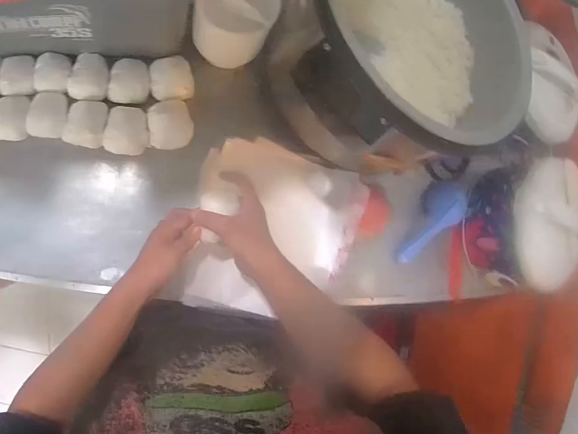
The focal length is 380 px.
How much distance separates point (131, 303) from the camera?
1.456 ft

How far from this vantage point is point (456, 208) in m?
0.777

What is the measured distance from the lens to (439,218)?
2.547 feet

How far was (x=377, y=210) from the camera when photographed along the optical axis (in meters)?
0.725

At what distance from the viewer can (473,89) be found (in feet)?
1.892

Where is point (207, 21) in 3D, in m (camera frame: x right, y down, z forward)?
(-0.111, -0.293, 0.511)

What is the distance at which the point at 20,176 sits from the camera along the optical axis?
546 millimetres

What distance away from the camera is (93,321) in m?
0.412

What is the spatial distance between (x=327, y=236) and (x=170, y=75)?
0.396 m

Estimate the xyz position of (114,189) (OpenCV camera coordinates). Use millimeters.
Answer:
(-297, -45, 604)

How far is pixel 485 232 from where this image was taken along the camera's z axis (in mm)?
723

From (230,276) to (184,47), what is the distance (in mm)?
408

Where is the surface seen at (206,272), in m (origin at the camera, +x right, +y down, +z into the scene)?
(-0.133, 0.092, 0.619)

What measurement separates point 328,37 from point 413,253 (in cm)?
51.1

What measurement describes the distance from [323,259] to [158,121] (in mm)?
376

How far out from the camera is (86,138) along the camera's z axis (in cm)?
56.8
